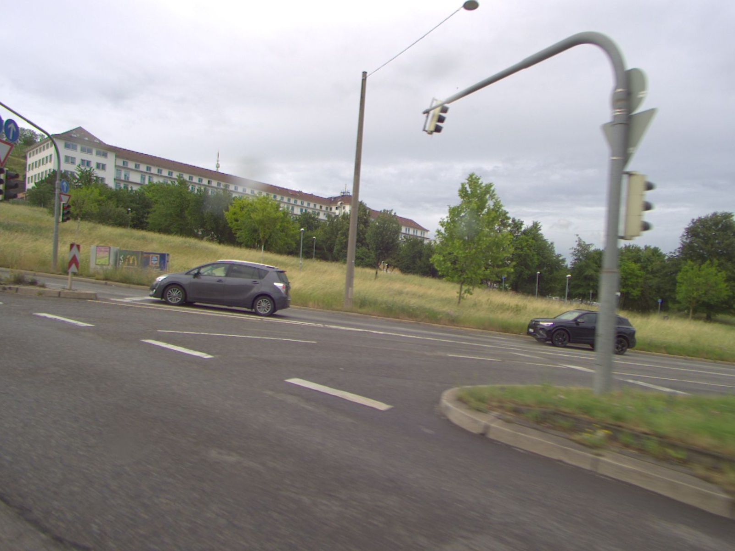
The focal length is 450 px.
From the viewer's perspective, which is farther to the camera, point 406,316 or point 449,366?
point 406,316

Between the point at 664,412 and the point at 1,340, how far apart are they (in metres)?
8.60

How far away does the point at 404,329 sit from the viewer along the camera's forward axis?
17.0 metres

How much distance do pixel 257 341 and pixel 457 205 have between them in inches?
807

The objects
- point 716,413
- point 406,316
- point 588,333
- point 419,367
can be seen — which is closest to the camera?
point 716,413

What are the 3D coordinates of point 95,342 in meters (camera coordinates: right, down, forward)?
(-4.13, 0.98, 7.02)

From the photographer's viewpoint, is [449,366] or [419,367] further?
[449,366]

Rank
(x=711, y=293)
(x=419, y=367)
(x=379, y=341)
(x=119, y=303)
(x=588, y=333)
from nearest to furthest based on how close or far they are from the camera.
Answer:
1. (x=419, y=367)
2. (x=379, y=341)
3. (x=119, y=303)
4. (x=588, y=333)
5. (x=711, y=293)

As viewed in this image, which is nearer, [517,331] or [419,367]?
[419,367]

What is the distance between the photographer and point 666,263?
63806mm

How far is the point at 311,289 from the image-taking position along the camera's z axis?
23641 millimetres

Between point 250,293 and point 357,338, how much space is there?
15.7 ft

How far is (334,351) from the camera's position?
8.84 m

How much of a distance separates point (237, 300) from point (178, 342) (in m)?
6.85

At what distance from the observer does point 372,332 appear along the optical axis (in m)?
13.8

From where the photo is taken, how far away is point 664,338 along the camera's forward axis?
26451mm

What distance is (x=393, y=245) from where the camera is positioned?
41941mm

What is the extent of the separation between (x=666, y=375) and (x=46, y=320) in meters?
14.7

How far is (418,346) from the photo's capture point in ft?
37.3

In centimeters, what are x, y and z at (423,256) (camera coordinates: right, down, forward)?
(909, -286, 7348)

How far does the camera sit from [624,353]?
61.4 ft

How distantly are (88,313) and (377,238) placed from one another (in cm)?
3273

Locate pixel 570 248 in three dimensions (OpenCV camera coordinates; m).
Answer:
(32.66, -4.21, 71.78)
